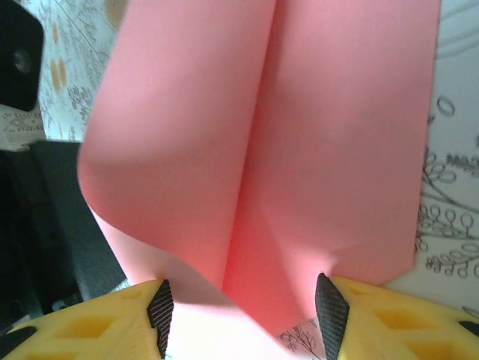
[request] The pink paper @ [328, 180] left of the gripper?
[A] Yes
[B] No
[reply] [B]
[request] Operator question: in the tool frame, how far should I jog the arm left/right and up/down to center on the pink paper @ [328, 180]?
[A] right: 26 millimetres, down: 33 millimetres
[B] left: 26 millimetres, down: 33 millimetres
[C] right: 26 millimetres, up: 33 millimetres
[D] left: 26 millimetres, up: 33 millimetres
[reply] [C]
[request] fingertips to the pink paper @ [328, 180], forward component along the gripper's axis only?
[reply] 13 millimetres
